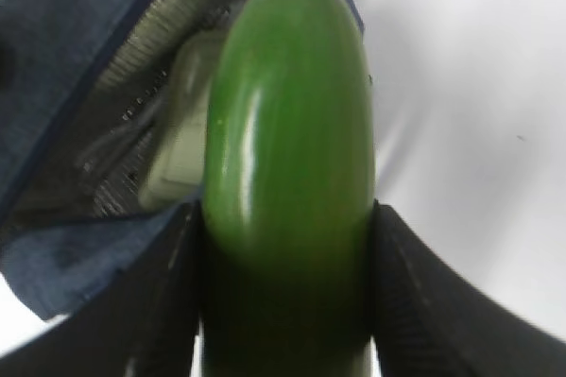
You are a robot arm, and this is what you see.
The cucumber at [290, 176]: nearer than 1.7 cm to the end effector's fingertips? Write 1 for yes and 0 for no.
0
